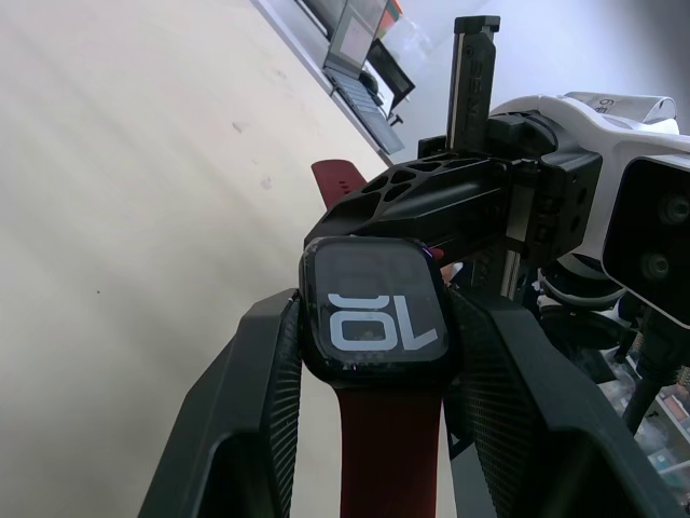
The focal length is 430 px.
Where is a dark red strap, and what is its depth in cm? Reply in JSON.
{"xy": [390, 448], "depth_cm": 8.4}
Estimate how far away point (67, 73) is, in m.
0.203
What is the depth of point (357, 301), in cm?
9.2
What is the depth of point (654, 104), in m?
0.165
